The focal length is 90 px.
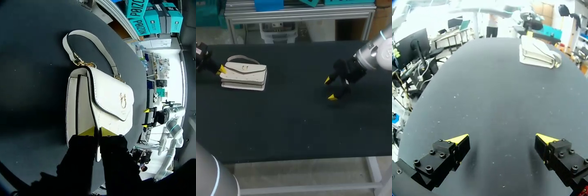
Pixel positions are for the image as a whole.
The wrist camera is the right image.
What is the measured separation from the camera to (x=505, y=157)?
0.125 meters

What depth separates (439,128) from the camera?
0.543ft

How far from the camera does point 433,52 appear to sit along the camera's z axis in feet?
6.240

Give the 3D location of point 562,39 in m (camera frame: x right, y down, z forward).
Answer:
(2.496, -2.192, 2.074)

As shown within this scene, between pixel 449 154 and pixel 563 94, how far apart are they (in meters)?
0.283

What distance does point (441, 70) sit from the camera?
0.328m

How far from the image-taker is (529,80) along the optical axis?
241mm

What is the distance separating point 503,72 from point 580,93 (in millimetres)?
274

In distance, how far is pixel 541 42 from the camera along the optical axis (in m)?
0.340

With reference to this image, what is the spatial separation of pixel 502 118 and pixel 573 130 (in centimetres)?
16.5

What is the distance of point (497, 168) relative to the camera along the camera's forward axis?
11.3cm

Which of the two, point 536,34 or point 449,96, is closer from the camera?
point 449,96

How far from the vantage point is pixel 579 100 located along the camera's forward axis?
179mm

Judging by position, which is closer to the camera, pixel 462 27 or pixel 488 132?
pixel 488 132

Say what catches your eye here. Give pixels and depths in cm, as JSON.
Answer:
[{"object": "bag", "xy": [537, 52], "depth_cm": 26.9}]

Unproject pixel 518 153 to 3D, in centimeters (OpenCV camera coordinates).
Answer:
(4.5, 9.1, 12.6)

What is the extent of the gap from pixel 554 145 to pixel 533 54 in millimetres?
310

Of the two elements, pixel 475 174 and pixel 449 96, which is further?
pixel 449 96
